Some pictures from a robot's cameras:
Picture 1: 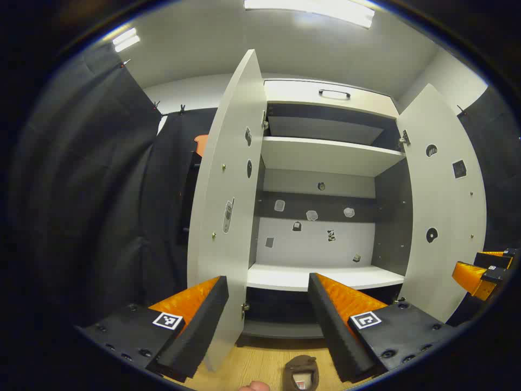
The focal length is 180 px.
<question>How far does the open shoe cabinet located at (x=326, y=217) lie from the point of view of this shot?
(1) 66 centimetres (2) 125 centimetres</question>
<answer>1</answer>
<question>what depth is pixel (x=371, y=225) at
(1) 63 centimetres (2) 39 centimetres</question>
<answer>1</answer>
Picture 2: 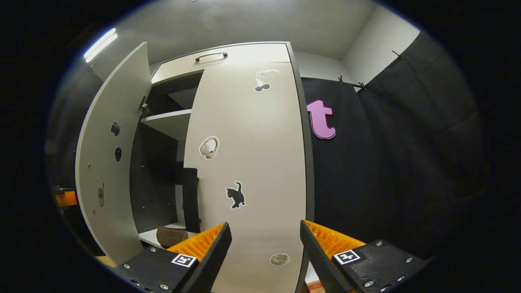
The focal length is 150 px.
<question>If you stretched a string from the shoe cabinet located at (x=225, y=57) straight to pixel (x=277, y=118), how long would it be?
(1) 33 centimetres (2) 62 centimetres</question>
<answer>1</answer>
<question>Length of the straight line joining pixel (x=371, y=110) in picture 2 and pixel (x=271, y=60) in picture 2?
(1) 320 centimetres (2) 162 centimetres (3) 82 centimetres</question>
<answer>3</answer>
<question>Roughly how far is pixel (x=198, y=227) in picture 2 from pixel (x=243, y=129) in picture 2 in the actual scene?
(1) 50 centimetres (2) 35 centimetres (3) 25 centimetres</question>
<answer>3</answer>
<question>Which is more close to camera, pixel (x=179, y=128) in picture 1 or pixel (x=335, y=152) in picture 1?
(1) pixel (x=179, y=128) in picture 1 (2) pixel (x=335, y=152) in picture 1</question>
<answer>2</answer>
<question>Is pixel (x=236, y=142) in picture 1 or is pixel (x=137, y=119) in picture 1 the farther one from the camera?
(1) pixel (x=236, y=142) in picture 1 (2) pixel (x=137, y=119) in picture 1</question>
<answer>2</answer>
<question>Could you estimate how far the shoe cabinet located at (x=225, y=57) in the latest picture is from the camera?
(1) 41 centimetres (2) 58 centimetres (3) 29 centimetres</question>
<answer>1</answer>
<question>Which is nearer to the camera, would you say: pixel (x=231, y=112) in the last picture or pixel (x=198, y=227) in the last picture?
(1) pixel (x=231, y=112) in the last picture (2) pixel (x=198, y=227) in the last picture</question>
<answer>2</answer>
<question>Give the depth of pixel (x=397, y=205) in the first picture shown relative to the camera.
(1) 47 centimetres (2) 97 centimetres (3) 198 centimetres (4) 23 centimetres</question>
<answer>1</answer>
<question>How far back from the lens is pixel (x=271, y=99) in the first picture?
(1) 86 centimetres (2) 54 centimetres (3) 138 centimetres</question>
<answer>2</answer>
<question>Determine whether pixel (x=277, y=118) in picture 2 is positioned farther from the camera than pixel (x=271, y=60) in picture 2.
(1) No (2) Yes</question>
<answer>1</answer>
